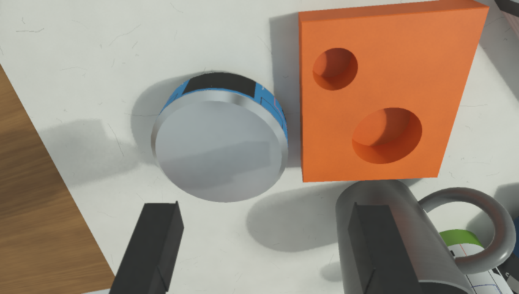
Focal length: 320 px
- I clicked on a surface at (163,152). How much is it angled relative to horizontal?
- approx. 0 degrees
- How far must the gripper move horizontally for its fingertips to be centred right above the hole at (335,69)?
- approx. 50 mm
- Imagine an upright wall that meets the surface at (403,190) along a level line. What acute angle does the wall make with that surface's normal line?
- approx. 84 degrees
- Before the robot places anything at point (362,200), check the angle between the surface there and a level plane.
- approx. 85 degrees
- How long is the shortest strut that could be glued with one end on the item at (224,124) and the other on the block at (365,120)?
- approx. 9 mm
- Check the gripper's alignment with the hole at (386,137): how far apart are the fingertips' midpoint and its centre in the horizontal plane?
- approx. 73 mm
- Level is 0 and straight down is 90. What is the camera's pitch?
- approx. 55 degrees
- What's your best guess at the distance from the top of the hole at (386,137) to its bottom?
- approx. 21 mm
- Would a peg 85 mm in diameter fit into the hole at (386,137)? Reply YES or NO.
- NO
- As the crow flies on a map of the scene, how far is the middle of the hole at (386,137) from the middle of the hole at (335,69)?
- approx. 57 mm
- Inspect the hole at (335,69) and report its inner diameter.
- approx. 24 mm
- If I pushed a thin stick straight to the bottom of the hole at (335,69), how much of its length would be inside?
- approx. 19 mm
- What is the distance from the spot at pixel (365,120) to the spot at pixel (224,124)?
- approx. 97 mm
